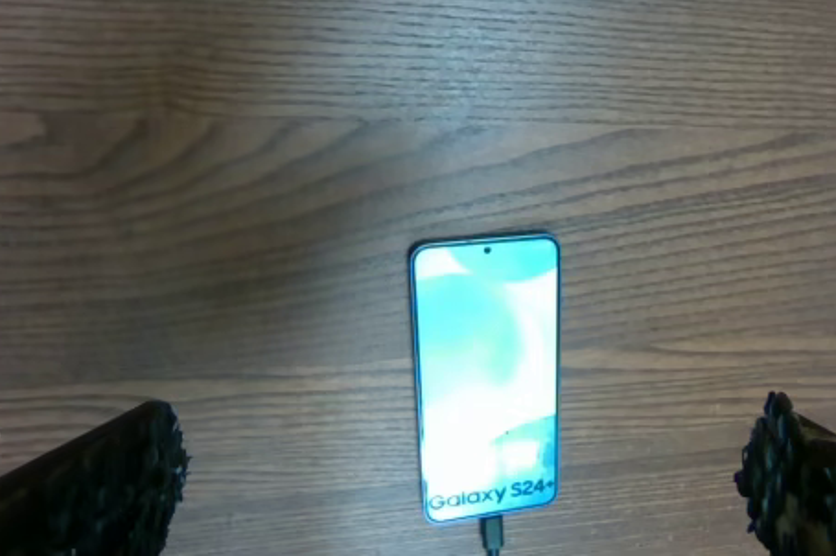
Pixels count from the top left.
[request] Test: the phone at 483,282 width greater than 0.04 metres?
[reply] Yes
